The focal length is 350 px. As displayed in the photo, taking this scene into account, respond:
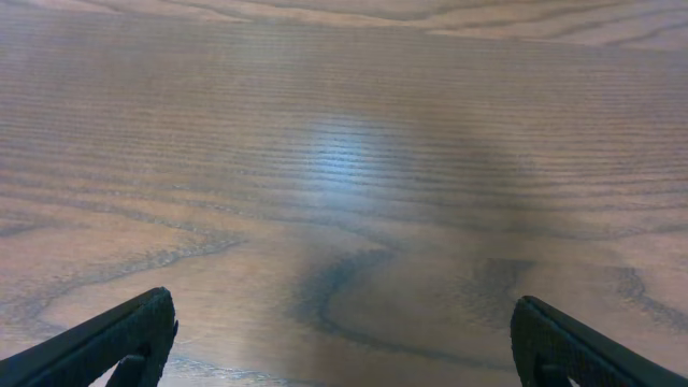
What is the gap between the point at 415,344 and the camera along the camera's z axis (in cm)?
16.9

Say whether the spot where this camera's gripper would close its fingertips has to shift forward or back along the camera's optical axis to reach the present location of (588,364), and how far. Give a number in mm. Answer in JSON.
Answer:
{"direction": "back", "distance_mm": 28}

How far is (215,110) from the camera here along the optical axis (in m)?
0.232

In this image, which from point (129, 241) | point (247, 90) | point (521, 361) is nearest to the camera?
point (521, 361)

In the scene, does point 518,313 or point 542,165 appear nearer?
point 518,313

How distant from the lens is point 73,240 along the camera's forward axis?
7.40 inches

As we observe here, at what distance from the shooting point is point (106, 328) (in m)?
0.070

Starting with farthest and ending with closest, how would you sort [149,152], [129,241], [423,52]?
[423,52]
[149,152]
[129,241]

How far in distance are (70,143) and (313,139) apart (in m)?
0.152

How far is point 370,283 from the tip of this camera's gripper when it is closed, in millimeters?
90

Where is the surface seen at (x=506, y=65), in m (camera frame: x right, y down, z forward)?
(0.124, -0.095, 0.259)

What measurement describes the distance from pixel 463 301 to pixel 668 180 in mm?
160

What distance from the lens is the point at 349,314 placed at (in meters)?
0.175

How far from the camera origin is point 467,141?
0.226 m

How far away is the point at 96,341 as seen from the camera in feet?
0.218

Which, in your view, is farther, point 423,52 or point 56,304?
point 423,52

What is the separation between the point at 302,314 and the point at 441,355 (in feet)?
0.230

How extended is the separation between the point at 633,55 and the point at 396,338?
11.20 inches

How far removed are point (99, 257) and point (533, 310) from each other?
20.2 cm

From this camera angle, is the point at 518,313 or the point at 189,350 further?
the point at 189,350

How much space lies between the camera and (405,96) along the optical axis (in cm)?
24.2

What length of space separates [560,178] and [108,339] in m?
0.237

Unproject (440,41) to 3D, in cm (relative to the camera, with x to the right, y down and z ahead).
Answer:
(7.7, -11.7, 26.9)

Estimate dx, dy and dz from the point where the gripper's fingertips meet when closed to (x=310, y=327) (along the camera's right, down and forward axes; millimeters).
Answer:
(-15, 32, 77)

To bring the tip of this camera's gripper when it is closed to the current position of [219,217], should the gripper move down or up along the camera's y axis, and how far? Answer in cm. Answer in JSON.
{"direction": "up", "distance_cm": 2.0}

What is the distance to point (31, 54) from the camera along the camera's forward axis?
251mm

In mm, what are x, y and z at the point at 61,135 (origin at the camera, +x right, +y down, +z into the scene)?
(-177, -36, 219)
